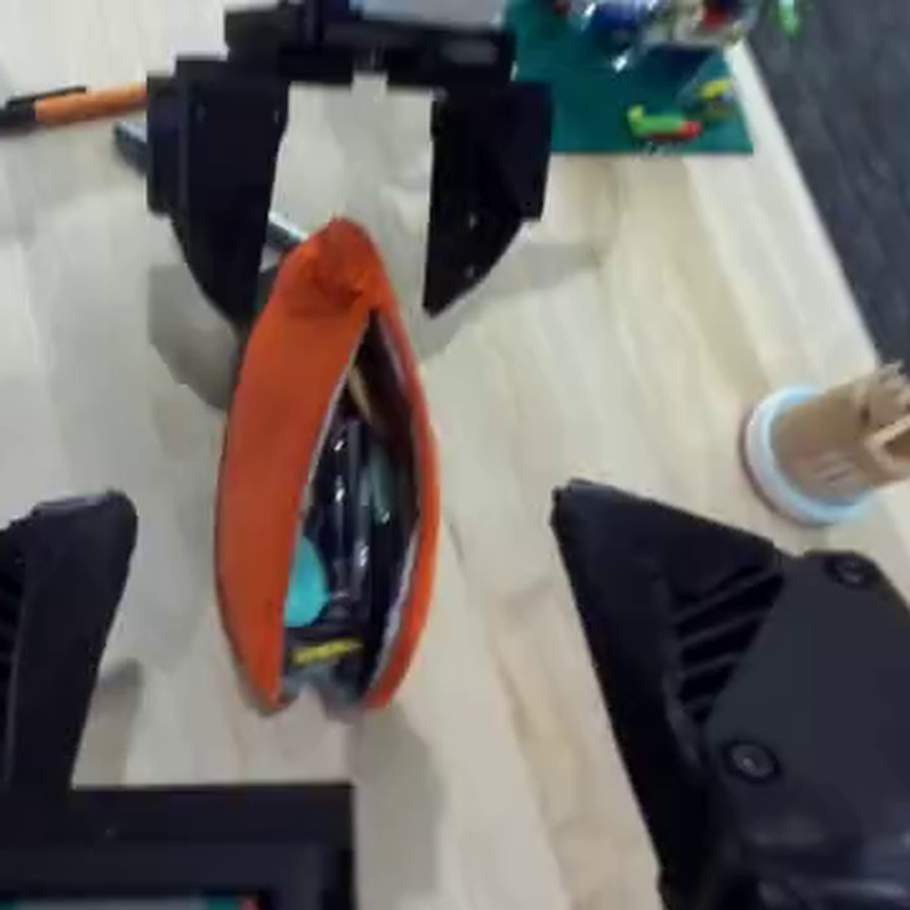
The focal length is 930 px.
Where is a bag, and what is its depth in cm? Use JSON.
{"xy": [309, 610], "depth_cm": 41.0}
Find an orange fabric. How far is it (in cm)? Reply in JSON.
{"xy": [332, 291], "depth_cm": 40.2}
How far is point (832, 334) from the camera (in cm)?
58.4
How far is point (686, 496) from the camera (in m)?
0.522
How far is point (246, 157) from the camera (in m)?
0.342
